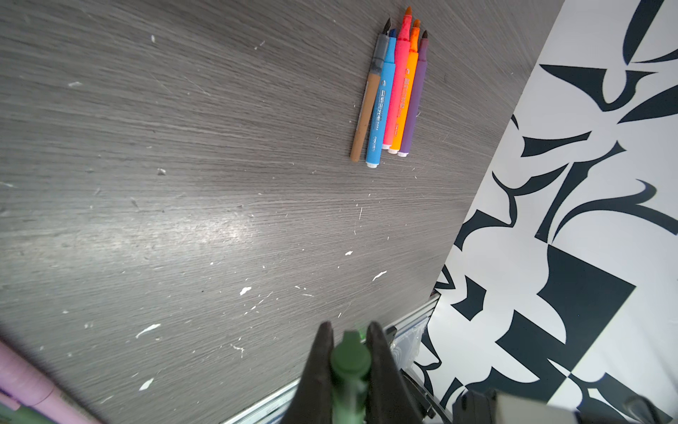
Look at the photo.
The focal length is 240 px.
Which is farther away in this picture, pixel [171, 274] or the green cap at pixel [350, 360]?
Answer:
Pixel [171, 274]
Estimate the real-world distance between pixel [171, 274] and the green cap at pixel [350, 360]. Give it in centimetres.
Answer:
~18 cm
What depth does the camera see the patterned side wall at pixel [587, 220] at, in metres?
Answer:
~0.46 m
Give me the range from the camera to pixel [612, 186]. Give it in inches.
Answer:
~17 in
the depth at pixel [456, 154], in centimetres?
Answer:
~41 cm
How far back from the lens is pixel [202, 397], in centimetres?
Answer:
~26 cm
